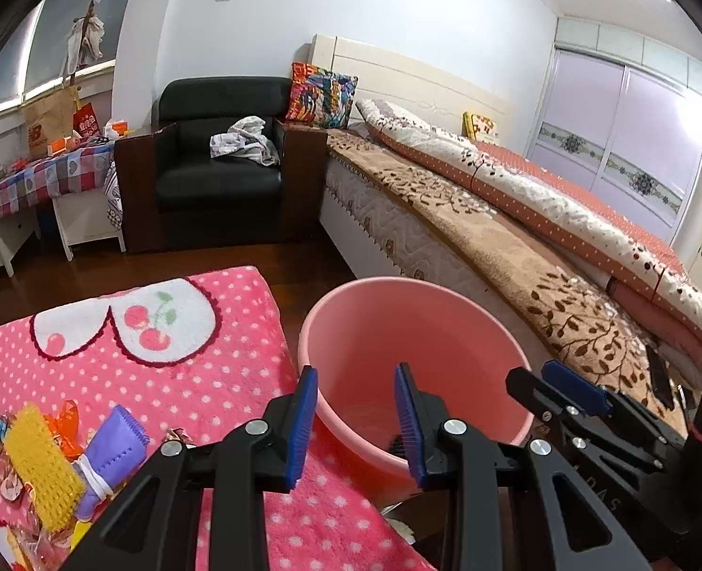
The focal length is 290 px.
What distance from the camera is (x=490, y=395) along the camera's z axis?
0.280m

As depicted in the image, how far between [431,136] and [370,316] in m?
0.997

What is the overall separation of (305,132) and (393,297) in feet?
3.261

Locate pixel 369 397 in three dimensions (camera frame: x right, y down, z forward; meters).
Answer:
(0.026, 0.155, 0.381)

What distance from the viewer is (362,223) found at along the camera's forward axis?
0.969m

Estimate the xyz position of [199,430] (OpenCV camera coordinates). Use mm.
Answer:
(-115, 108, 178)

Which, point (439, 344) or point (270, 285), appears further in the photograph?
point (270, 285)

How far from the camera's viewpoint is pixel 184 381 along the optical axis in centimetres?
20.7

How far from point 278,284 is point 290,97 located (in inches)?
40.23

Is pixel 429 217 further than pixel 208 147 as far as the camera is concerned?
No

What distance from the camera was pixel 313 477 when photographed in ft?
0.535

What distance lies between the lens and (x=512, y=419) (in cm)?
21.9

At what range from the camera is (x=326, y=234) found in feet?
4.512

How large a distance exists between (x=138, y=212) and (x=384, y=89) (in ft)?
5.145

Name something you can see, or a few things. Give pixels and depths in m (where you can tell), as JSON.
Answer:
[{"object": "bed", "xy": [496, 233], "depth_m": 0.593}, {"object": "purple wrapper", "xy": [114, 455]}, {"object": "pink dotted blanket", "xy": [189, 365], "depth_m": 0.220}, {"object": "yellow mesh scrubber", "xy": [43, 469]}, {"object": "pink bucket", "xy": [402, 327], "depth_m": 0.344}, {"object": "checked cloth", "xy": [38, 176]}]

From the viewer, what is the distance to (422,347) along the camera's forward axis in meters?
0.352

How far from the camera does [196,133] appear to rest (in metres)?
1.186

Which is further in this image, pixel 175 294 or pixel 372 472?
pixel 175 294
